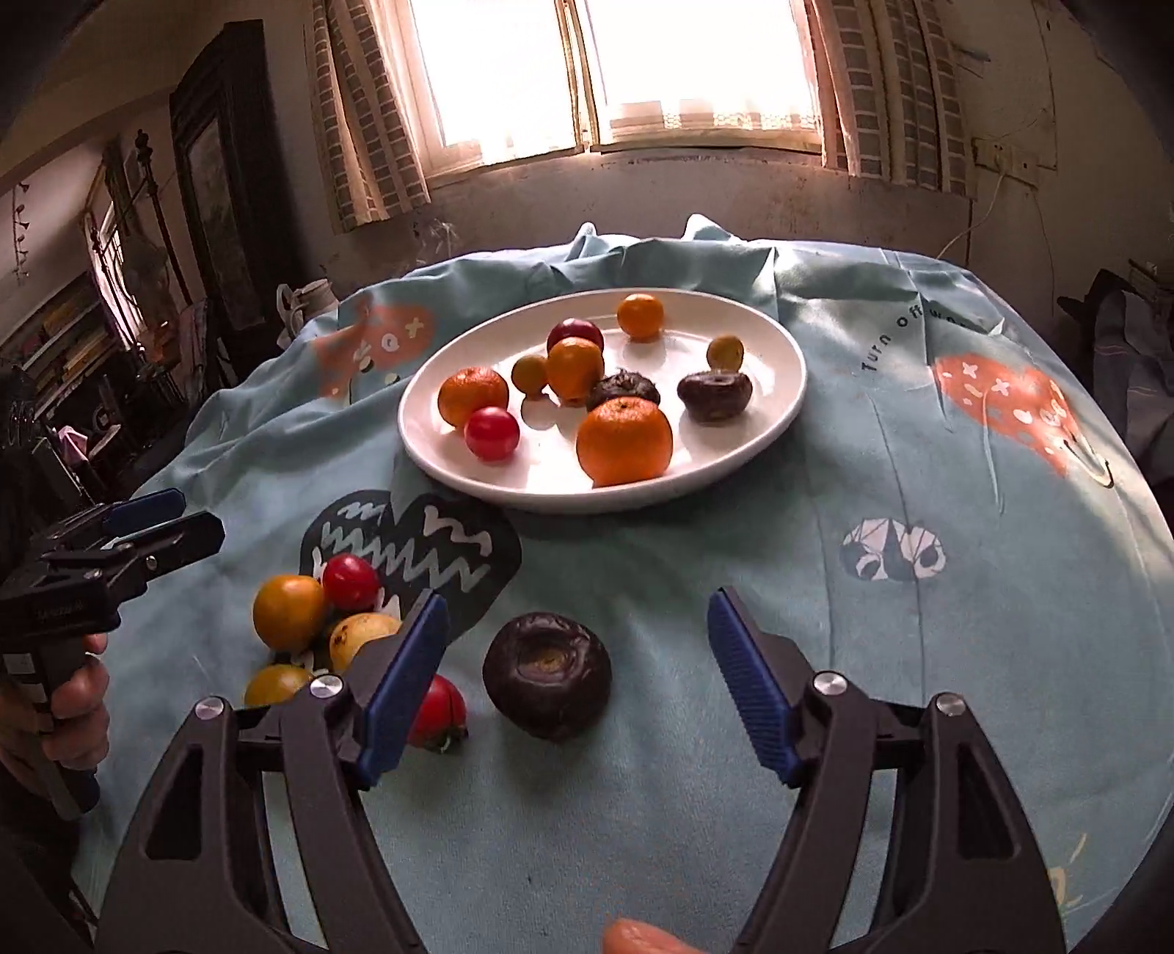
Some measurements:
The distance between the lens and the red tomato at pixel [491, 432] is 0.239 m.
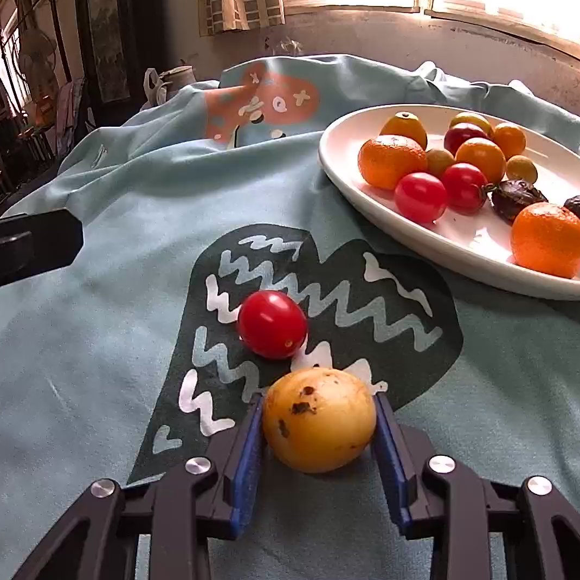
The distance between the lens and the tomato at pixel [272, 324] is 0.131 m.
